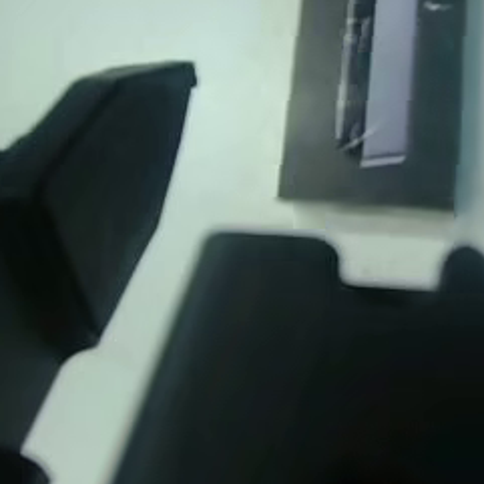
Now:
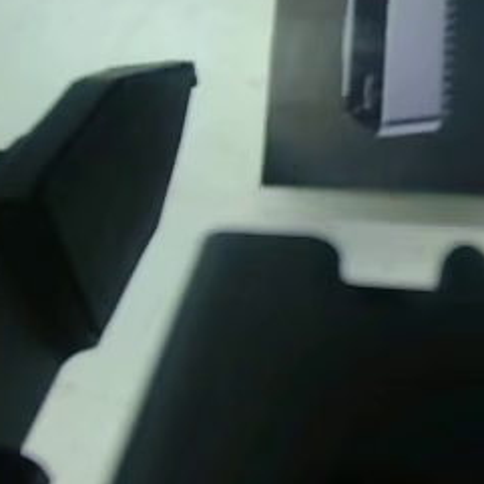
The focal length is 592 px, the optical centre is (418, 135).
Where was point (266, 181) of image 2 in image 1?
[276, 198]
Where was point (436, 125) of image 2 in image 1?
[402, 159]
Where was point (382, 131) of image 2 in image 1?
[363, 163]
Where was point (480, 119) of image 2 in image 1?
[432, 156]
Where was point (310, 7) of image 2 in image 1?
[316, 76]
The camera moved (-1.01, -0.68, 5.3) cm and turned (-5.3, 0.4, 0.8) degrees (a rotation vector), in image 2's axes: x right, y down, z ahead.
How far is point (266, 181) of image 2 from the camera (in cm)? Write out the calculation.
Same point in image 1: (276, 198)
Lens distortion: small
Without the rotation = (276, 198) rotated by (5.3, -0.4, -0.8) degrees = (273, 145)
Shift in y = 145 - 181 = -36 px
Pixels from centre = 145 - 135 = 10 px
Depth = (focal length · move down - pixels from centre · move ahead) / shift = (592 · (-0.68) - 10 · 5.3) / (-36) = (-402.56 - 53) / (-36) = -455.56 / (-36) = 12.7 cm
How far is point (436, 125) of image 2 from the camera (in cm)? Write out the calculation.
Same point in image 1: (402, 159)
Lens distortion: small
Without the rotation = (402, 159) rotated by (5.3, -0.4, -0.8) degrees = (398, 104)
Shift in x = 398 - 436 = -38 px
Pixels from centre = 398 - 418 = -20 px
Depth = (focal length · move right - pixels from centre · move ahead) / shift = (592 · (-1.01) - (-20) · 5.3) / (-38) = (-597.92 - (-106)) / (-38) = -491.92 / (-38) = 12.9 cm
